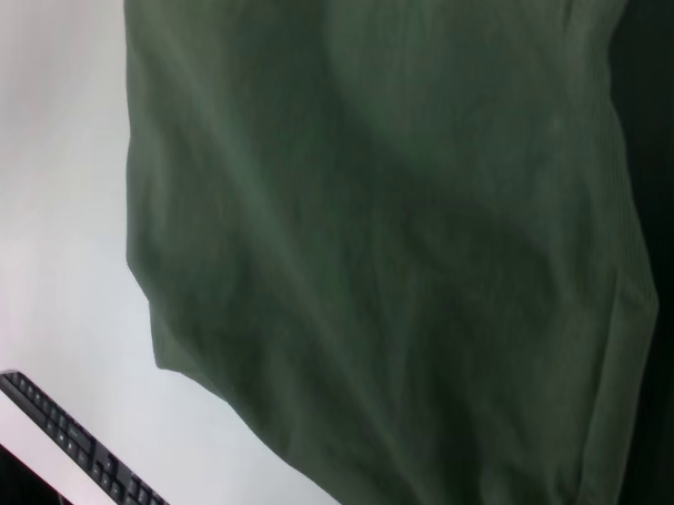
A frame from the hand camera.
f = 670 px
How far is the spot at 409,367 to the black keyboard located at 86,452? 251 mm or so.
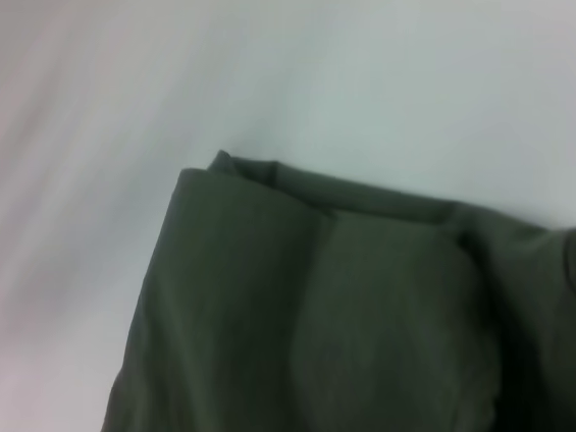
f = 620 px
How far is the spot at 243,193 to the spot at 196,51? 197 mm or so.
